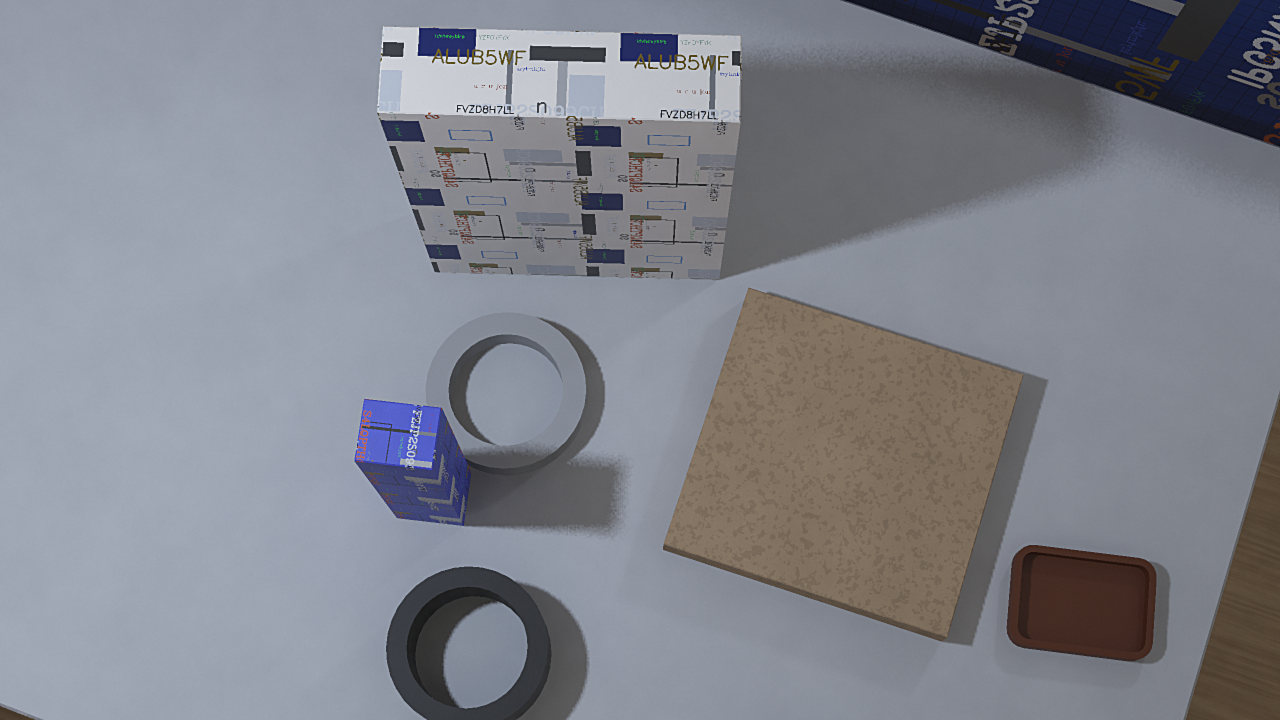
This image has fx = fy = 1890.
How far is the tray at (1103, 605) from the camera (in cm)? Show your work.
Physical size ≈ 9.5 cm
Opposite edges: (1009, 594), (1154, 612)
Size in pixels = √((1154 − 1009)² + (612 − 594)²) = 146 px
Distance = focal length × physical size ÷ size in pixels = 1890 × 9.5 ÷ 146 = 123.0 cm
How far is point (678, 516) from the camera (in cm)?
123.2
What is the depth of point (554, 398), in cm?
127.8
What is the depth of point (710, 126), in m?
1.022
